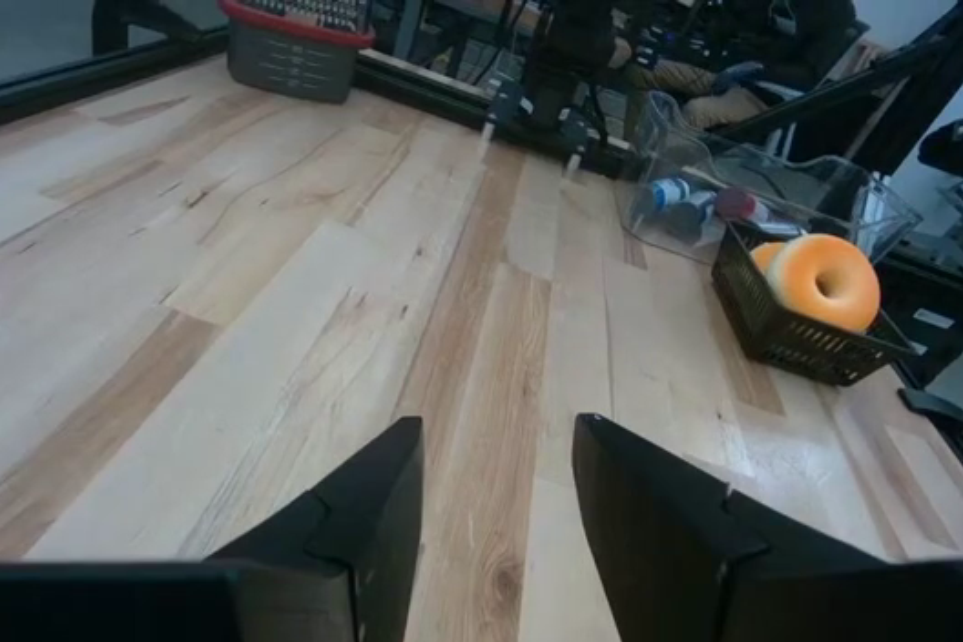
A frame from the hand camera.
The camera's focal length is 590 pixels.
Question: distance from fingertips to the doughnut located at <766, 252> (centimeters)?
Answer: 44.6 cm from the fingertips.

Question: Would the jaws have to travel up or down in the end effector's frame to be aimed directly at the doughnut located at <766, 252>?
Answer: Shift down.

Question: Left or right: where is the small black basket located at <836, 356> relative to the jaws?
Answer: Right!

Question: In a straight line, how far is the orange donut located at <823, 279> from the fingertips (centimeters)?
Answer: Roughly 40.8 cm.

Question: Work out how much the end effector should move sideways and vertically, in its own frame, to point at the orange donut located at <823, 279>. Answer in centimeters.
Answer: Shift 25.5 cm right and 5.2 cm down.

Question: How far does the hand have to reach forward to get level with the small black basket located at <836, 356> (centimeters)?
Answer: I'd say 30.8 cm.

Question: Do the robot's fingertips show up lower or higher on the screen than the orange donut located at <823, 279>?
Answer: The robot's fingertips are lower in the 2D image.

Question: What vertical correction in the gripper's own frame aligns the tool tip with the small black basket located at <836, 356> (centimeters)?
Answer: You'd move 10.8 cm down.

